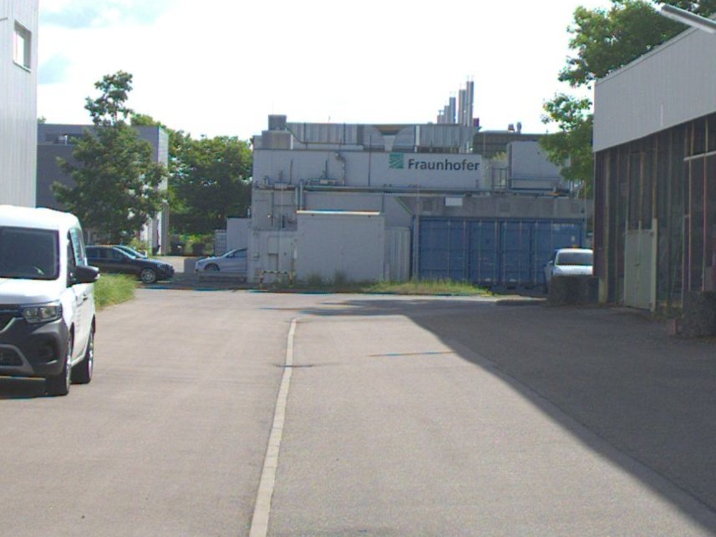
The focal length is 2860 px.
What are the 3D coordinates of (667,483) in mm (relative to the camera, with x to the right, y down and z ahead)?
(1952, 1351, 18108)

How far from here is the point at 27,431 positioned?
22291mm

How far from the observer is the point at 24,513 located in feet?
52.8

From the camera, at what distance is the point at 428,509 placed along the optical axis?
16913mm

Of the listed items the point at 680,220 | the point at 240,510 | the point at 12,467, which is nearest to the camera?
the point at 240,510

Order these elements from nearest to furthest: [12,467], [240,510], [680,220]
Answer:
[240,510] < [12,467] < [680,220]

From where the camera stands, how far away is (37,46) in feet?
219

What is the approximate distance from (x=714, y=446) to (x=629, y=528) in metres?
5.84

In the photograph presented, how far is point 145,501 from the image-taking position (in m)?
17.1

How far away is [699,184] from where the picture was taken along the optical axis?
60.4 m

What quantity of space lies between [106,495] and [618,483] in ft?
10.8

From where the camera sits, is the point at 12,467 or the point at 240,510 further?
the point at 12,467

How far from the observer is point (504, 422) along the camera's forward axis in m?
24.6

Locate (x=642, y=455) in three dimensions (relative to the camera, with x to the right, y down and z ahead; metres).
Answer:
(2.03, 1.33, 20.47)

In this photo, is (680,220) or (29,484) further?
(680,220)

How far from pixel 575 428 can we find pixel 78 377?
5.68 m

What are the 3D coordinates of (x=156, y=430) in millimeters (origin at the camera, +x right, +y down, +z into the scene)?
(-1622, 1296, 23030)

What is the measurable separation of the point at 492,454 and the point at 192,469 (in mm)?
2395

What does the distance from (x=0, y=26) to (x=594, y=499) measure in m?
43.7

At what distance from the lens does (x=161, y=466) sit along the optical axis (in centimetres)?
1978

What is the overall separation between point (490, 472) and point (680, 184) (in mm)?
44103

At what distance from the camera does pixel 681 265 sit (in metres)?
63.1
